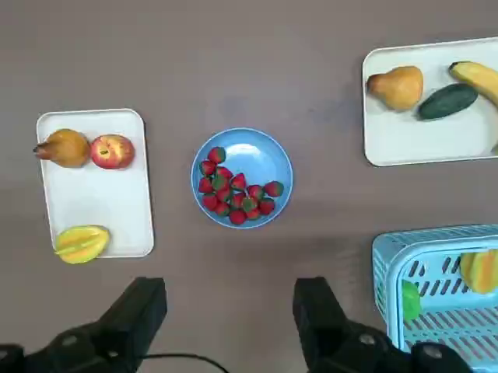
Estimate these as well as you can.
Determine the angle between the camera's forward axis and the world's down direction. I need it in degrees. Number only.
8
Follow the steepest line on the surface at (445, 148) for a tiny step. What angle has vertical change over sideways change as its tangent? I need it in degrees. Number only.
0
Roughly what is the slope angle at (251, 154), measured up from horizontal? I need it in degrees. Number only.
0
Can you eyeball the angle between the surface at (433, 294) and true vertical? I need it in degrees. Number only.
89
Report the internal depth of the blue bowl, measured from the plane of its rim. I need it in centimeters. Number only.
2.2
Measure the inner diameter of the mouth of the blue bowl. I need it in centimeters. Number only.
18.8
